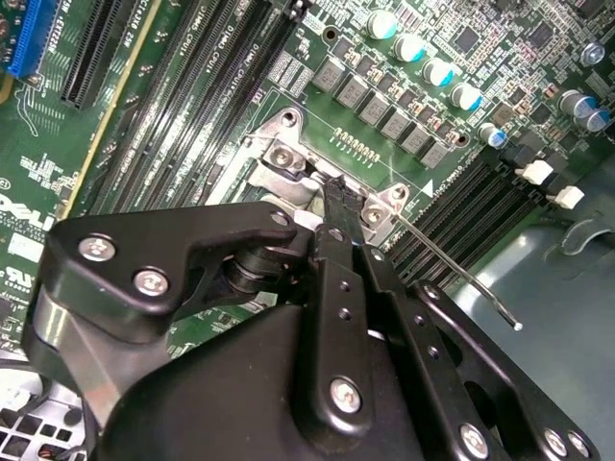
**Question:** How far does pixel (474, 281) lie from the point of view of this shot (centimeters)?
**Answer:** Depth: 18.5 cm.

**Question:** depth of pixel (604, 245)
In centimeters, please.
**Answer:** 14.6 cm from the camera.

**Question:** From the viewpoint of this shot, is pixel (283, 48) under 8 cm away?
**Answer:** no

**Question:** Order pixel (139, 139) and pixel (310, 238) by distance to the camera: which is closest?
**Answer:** It looks like pixel (310, 238) is nearer.

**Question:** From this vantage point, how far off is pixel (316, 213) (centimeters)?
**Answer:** Somewhere near 15.4 cm.

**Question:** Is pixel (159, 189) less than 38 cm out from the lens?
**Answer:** yes

